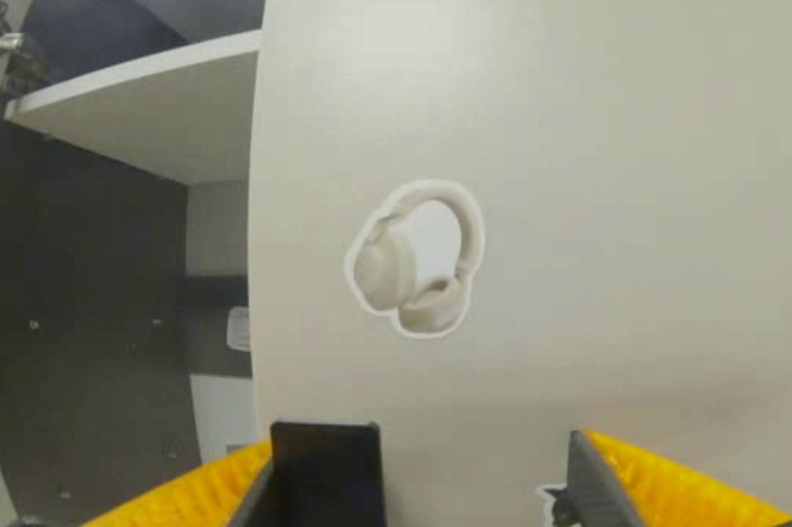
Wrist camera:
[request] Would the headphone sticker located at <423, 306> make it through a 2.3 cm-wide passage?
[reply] no
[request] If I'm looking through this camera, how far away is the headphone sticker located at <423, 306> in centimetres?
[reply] 15.3 cm
